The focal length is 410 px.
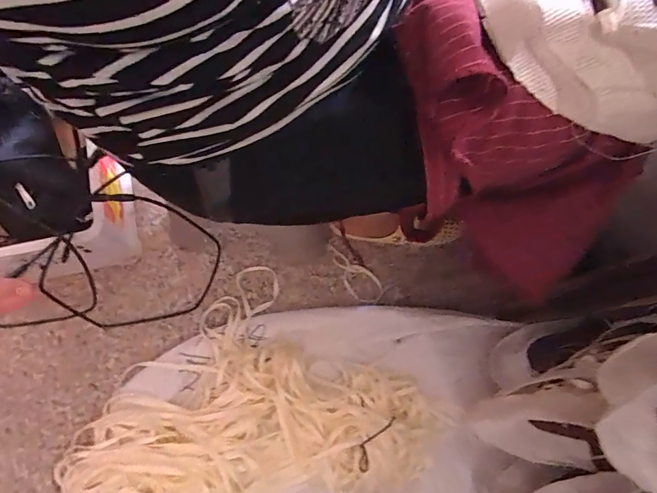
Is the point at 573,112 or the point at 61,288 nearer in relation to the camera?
the point at 573,112

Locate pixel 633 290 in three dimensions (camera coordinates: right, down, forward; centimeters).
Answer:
(36.5, 5.2, 49.9)

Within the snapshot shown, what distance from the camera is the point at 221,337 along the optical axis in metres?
0.62

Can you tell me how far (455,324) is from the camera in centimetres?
63.1

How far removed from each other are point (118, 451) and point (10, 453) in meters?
0.17

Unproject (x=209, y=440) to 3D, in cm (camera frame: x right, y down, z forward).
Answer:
(-16.2, 26.1, 56.1)

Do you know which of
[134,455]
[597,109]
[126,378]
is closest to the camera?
[597,109]

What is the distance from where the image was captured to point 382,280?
2.251 ft

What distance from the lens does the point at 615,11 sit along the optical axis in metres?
0.28

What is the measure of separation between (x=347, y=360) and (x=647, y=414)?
0.36m

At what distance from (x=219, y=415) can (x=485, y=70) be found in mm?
535

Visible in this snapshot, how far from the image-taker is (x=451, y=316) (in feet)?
2.10

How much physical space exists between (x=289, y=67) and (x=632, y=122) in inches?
10.32

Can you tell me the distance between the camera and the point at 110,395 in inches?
23.97

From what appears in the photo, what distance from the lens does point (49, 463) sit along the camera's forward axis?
577mm

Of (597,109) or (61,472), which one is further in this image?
(61,472)

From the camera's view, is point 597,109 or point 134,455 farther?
point 134,455

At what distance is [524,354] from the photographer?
2.010 ft

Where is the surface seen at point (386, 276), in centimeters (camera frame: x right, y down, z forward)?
(9.6, 4.9, 68.9)

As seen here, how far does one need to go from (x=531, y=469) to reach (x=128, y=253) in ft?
2.23

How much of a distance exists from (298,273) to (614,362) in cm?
42.8

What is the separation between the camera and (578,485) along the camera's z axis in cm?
51.4

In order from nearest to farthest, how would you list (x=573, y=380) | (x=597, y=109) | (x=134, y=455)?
(x=597, y=109), (x=573, y=380), (x=134, y=455)
